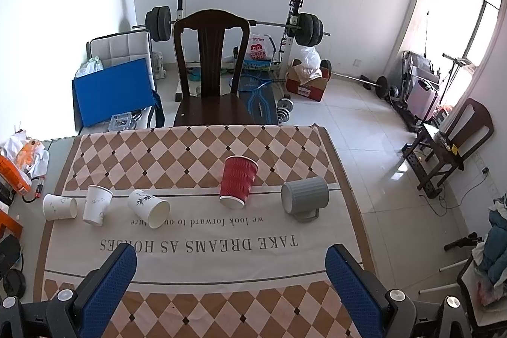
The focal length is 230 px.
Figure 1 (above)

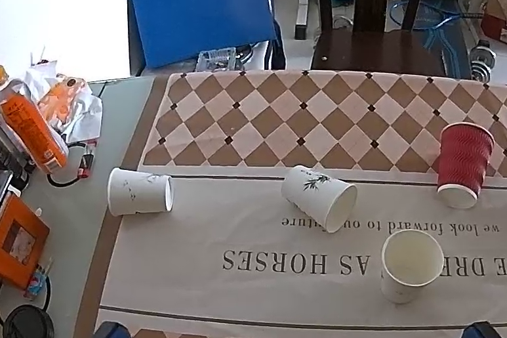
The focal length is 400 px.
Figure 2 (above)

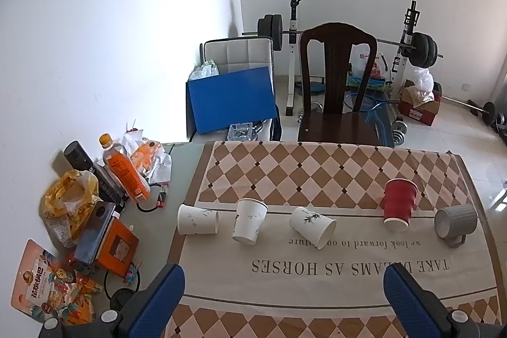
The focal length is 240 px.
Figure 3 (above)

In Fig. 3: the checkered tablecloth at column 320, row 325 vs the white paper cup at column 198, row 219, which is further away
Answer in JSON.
{"value": "white paper cup"}

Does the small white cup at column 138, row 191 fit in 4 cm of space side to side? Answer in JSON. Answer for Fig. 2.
{"value": false}

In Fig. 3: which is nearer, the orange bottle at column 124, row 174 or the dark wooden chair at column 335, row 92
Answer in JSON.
{"value": "orange bottle"}

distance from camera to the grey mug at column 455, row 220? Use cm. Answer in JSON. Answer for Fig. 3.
{"value_cm": 49.7}

